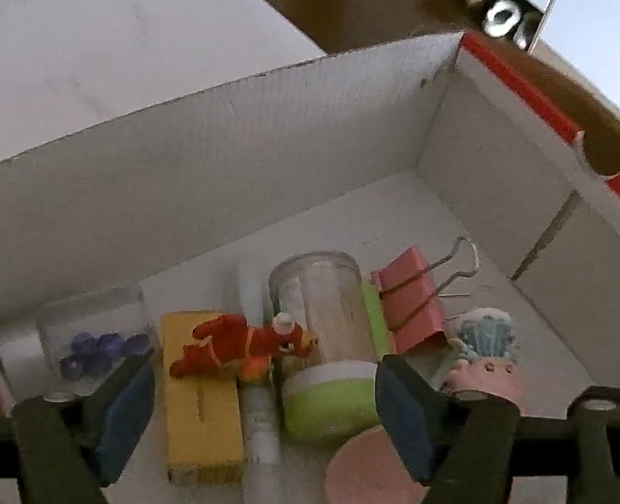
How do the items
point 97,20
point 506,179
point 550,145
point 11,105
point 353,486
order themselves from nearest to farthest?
1. point 353,486
2. point 550,145
3. point 506,179
4. point 11,105
5. point 97,20

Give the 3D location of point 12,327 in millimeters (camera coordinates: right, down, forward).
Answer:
(-123, 33, 223)

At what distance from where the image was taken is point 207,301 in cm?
28.4

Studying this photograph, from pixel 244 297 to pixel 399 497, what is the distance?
0.12 meters

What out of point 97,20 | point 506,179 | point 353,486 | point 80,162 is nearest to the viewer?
point 80,162

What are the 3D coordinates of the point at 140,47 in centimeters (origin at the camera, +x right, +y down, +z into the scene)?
(-12.3, -14.9, 40.2)

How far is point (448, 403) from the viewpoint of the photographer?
0.10m

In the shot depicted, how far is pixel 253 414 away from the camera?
0.789 feet

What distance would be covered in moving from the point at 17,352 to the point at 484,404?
0.19 metres

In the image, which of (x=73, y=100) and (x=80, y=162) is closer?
(x=80, y=162)

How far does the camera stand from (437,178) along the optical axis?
35.3cm

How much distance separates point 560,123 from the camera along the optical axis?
10.38 inches

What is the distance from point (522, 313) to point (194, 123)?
208 millimetres

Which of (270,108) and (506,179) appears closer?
(270,108)

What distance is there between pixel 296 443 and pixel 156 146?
0.457ft

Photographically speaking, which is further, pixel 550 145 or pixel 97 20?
pixel 97 20

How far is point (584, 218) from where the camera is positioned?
0.891 feet

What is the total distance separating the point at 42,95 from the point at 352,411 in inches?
11.33

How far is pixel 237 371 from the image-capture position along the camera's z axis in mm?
230

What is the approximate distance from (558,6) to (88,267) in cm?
190.2

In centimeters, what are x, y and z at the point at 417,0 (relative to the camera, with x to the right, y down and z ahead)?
(40.9, -91.8, 201.4)

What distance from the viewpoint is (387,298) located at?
298 mm

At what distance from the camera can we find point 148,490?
22.6 centimetres
